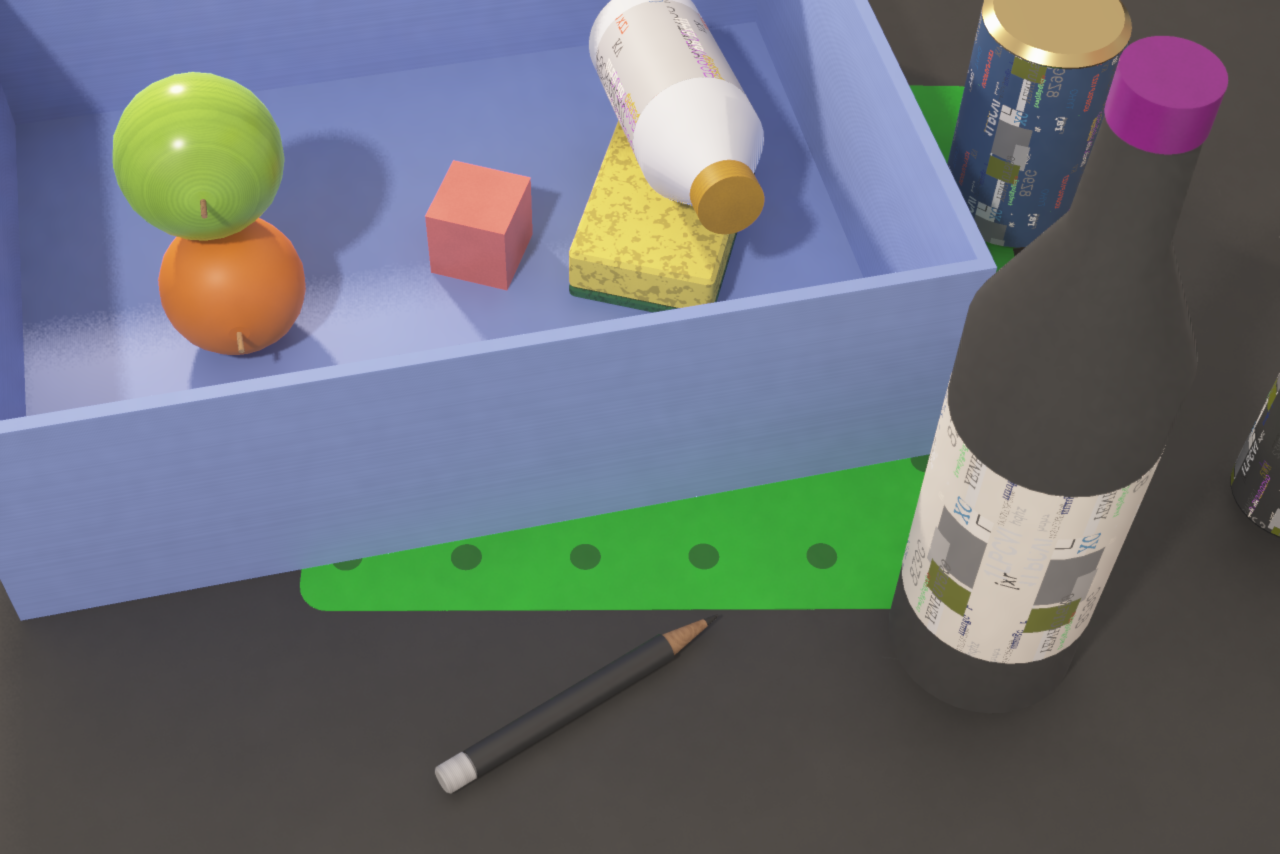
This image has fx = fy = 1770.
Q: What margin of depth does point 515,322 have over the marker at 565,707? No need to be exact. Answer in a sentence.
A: Compared with the marker at 565,707, point 515,322 is farther from the lens by 5 inches.
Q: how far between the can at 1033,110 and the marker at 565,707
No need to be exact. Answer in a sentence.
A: From the can at 1033,110 to the marker at 565,707 it is 13 inches.
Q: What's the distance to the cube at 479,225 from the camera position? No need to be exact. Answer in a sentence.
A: The cube at 479,225 lies at roughly 32 inches from the camera.
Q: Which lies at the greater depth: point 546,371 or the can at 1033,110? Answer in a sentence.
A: For point 546,371 versus the can at 1033,110, the deeper object is the can at 1033,110.
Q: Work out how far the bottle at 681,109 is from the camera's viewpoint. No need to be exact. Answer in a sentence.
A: From the viewpoint of this photo, the bottle at 681,109 is 30 inches away.
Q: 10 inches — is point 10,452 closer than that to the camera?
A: No.
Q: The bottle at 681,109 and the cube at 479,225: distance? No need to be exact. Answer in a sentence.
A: The straight-line distance between the bottle at 681,109 and the cube at 479,225 is 4 inches.
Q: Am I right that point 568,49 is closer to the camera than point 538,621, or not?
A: No.
